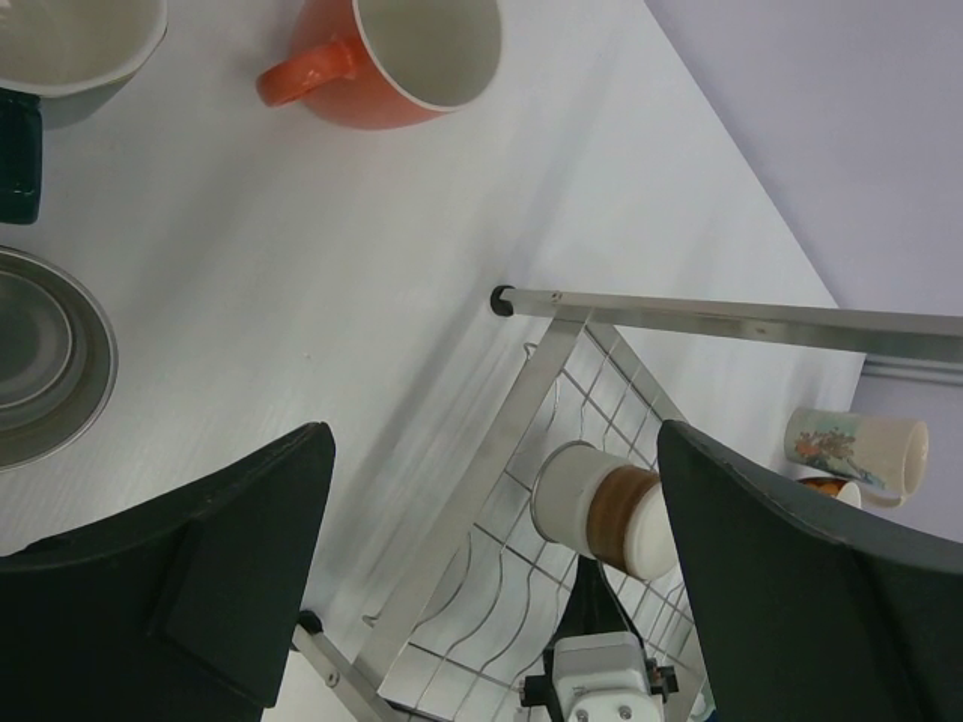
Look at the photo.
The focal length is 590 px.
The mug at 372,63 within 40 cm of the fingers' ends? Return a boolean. True
